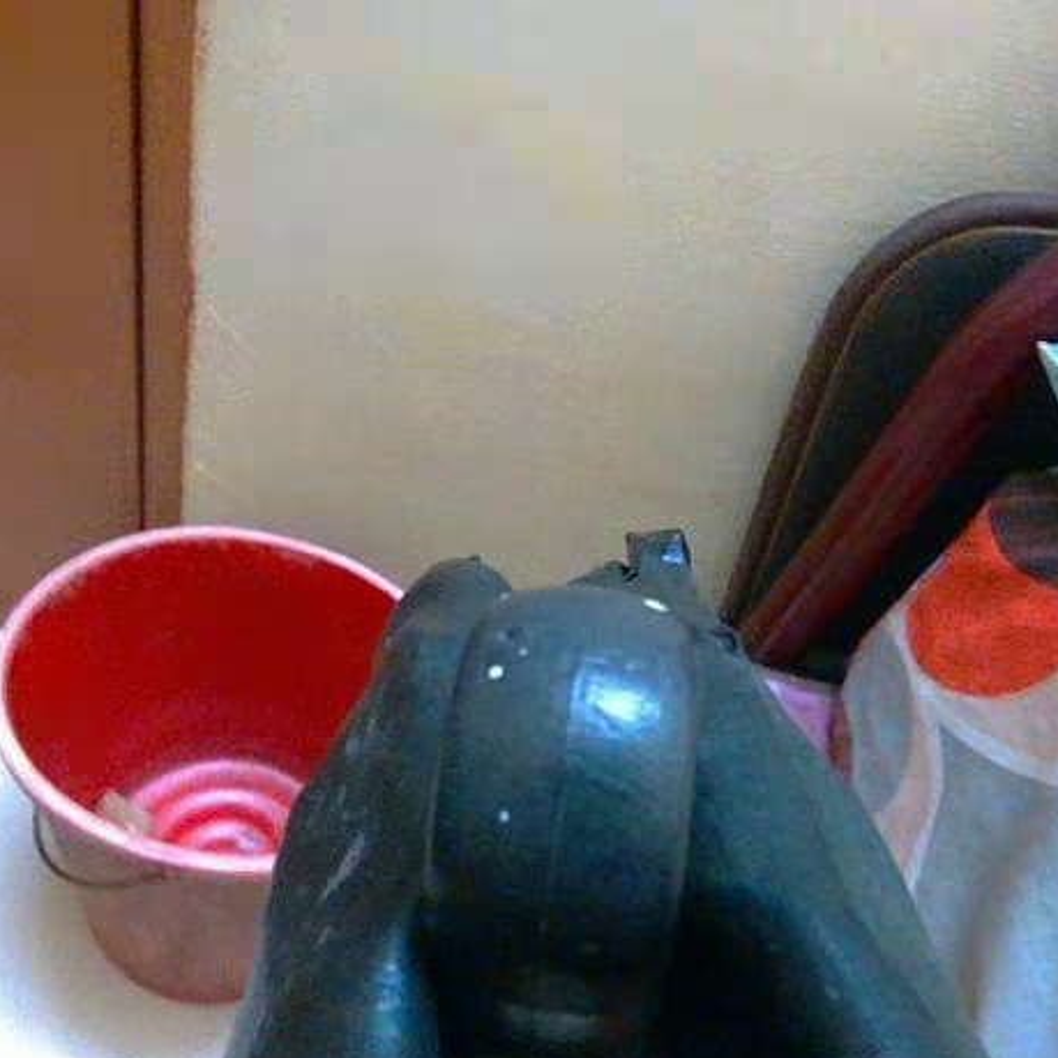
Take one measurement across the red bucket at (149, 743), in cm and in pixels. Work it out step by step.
Physical size: about 29.0 cm
Endpoints: (83, 907), (236, 528)
Size in the image = sqrt((236 - 83)^2 + (907 - 528)^2) = 409 px
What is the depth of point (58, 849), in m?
0.622
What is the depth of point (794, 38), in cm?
51.0
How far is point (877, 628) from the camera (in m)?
0.581
